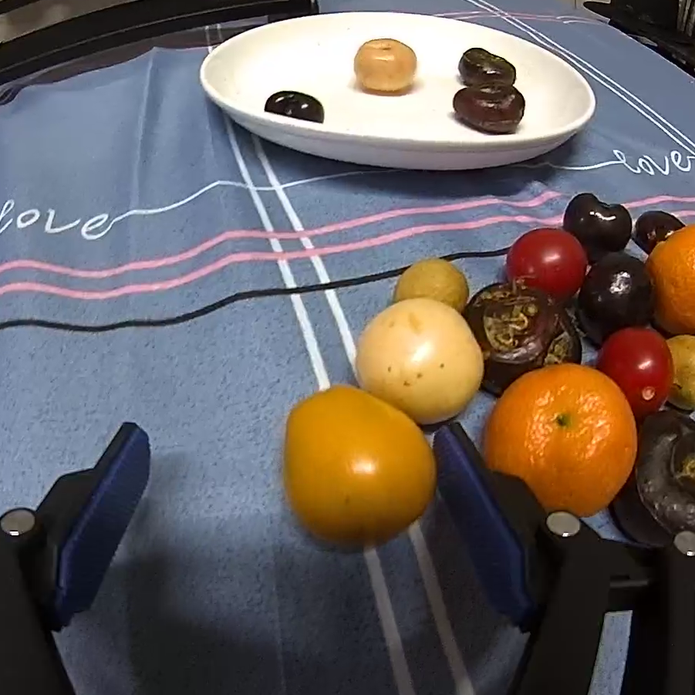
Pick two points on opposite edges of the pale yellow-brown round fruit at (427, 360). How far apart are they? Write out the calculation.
Actual size ~ 3.6 cm
Edge pixels: (368, 324), (476, 391)
Size in pixels = sqrt((476 - 368)**2 + (391 - 324)**2) = 127 px
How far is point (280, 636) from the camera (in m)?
0.097
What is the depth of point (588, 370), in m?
0.107
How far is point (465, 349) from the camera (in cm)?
12.4
